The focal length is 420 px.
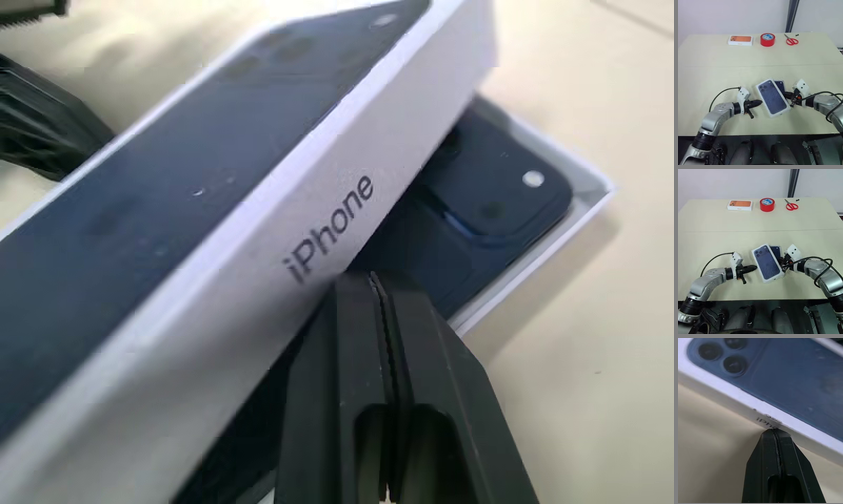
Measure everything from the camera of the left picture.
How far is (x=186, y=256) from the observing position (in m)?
0.070

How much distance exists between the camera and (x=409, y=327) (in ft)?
0.223

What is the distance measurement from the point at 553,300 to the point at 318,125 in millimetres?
93

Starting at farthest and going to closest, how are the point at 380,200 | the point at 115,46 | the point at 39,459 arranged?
the point at 115,46 > the point at 380,200 > the point at 39,459

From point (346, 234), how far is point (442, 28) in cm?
5.4

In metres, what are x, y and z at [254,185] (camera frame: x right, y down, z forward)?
(-0.014, -0.012, 0.076)

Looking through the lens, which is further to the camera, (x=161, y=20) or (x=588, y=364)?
(x=161, y=20)

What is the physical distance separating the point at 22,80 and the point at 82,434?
145mm

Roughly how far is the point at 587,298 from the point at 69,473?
13.8 centimetres

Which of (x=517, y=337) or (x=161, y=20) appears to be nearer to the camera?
(x=517, y=337)

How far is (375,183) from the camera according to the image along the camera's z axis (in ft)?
0.297

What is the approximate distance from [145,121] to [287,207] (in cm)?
9.4

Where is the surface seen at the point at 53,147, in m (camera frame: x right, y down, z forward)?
(-0.099, -0.037, 0.147)

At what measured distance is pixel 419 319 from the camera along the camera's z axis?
0.070 meters

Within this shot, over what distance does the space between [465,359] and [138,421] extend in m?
0.054

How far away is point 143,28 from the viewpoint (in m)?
0.226

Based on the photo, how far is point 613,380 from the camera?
0.385 feet

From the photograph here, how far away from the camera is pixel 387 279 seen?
0.275 feet

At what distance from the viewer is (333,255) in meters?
0.088

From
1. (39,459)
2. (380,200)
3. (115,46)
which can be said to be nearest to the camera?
(39,459)

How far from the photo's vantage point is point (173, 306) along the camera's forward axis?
0.214 ft

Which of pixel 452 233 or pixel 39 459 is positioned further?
pixel 452 233

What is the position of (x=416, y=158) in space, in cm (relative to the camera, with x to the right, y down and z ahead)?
(2.1, -2.3, 10.1)
